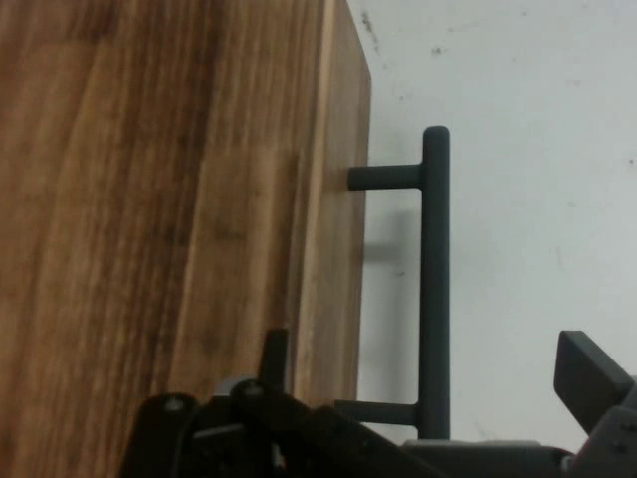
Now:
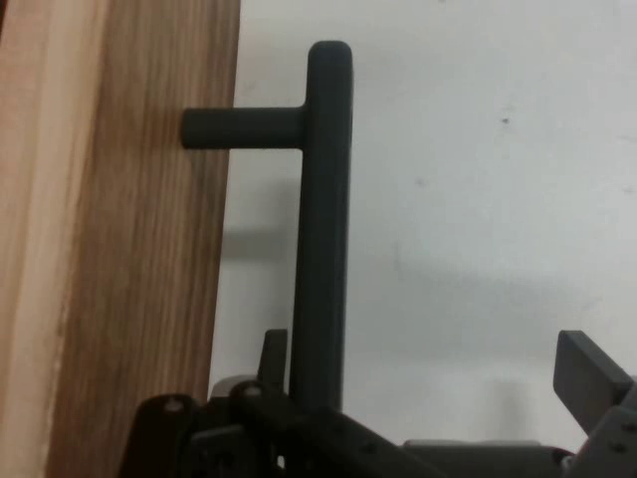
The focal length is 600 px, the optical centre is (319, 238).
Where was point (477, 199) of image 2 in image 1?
[617, 215]
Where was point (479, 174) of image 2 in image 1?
[618, 197]
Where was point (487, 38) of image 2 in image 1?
[616, 102]
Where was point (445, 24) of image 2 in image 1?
[584, 93]
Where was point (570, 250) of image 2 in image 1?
out of view
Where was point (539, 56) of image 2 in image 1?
out of view
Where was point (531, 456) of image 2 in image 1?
on the gripper
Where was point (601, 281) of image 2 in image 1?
out of view
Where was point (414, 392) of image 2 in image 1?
hidden
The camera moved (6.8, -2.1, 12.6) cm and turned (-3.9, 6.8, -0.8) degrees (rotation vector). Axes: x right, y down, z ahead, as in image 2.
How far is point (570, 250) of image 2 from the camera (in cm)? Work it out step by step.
Same point in image 1: out of view, so can't triangulate
Estimated depth ≈ 24.0 cm
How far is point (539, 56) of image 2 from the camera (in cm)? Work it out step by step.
Same point in image 1: out of view, so can't triangulate
Estimated depth ≈ 26.5 cm
